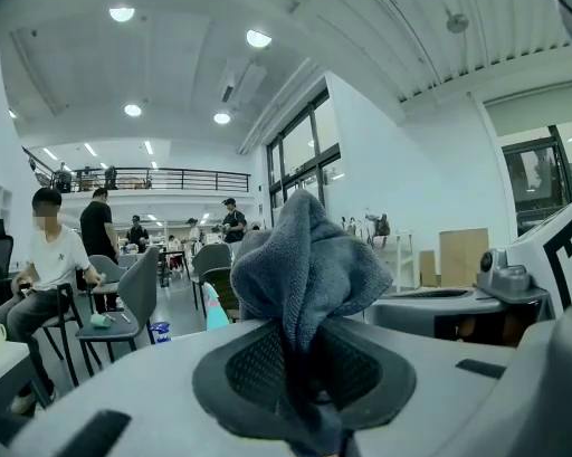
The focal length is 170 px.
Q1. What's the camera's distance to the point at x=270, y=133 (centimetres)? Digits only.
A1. 512.9

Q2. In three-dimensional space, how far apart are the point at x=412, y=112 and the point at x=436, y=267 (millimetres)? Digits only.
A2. 2211

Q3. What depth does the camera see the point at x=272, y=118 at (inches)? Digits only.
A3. 186.8

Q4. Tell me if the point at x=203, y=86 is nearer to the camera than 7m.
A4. Yes.

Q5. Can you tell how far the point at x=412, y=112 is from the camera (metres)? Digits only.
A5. 1.764

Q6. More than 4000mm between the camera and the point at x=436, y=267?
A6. No.

